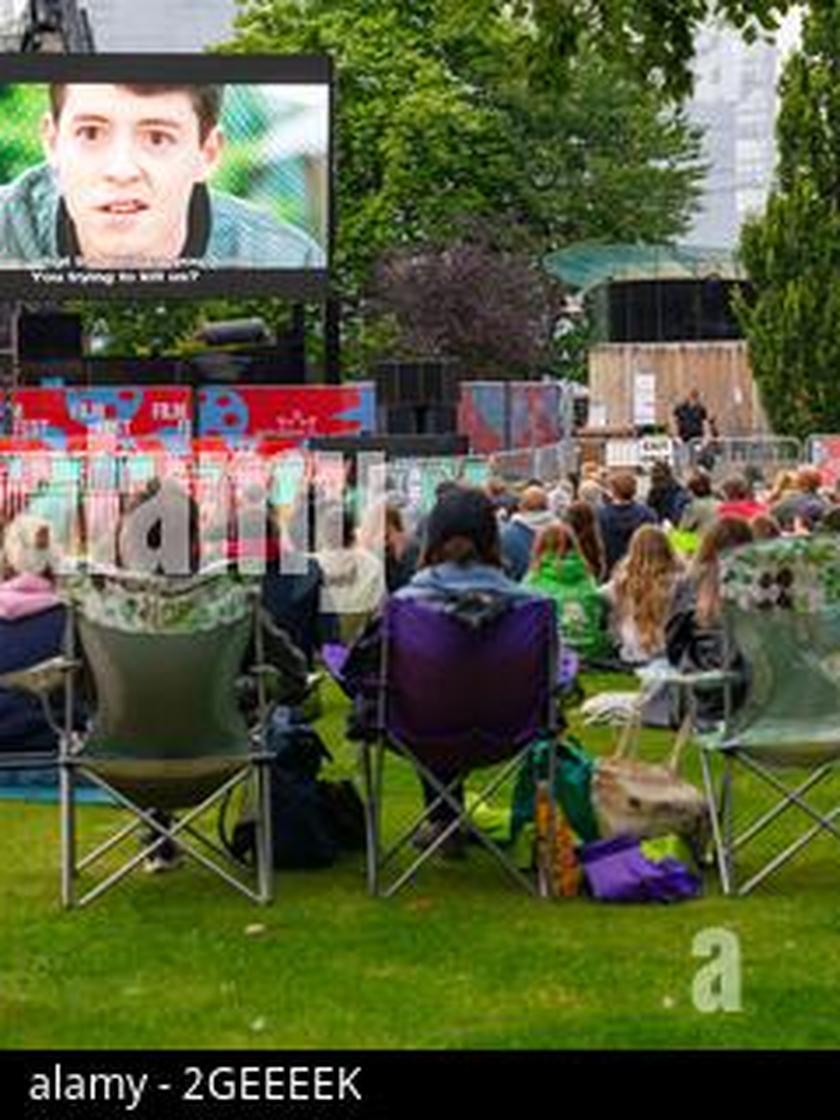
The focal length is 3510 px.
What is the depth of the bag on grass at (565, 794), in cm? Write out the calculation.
Edges: (578, 747), (579, 840)
True size: about 29.9 cm
Size in pixels = sqrt((579 - 578)^2 + (840 - 747)^2) = 93 px
Distance from the camera = focal length * true size / size in pixels = 3510 * 29.9 / 93 = 1128.5 cm
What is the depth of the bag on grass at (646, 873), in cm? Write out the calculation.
Edges: (582, 874), (698, 874)
True size: about 35.9 cm
Size in pixels = 698 - 582 = 116 px
Distance from the camera = focal length * true size / size in pixels = 3510 * 35.9 / 116 = 1086.3 cm
